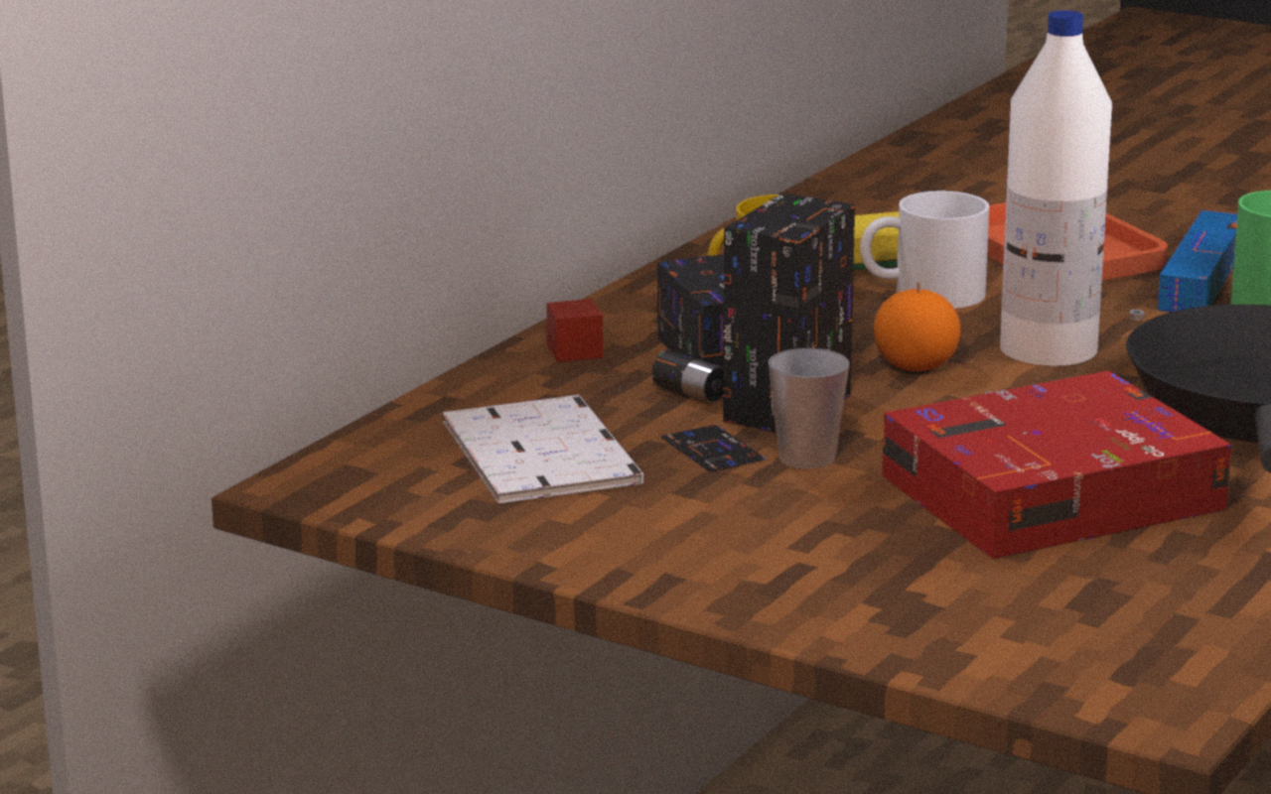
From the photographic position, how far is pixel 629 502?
2.267 metres

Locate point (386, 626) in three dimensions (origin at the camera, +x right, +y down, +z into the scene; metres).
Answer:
(-0.252, 0.233, 2.863)

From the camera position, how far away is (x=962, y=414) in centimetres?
228.4

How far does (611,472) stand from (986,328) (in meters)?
0.492

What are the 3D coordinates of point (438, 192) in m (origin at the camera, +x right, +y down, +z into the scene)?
(-0.194, -0.202, 2.789)

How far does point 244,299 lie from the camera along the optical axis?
256.3 cm

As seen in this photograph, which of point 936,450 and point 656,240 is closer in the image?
point 936,450

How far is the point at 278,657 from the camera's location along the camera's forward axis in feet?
8.909

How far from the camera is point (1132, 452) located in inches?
87.01

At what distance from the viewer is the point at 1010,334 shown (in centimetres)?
255.0

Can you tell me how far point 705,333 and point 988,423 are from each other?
31.8 cm

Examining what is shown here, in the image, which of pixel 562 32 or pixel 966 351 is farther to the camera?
pixel 562 32

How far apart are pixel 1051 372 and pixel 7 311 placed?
91.0 centimetres

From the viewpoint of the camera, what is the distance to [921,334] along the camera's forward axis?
2.485m

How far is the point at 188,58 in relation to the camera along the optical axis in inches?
95.72

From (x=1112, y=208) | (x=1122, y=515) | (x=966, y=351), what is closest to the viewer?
(x=1122, y=515)

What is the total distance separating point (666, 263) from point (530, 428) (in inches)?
10.41
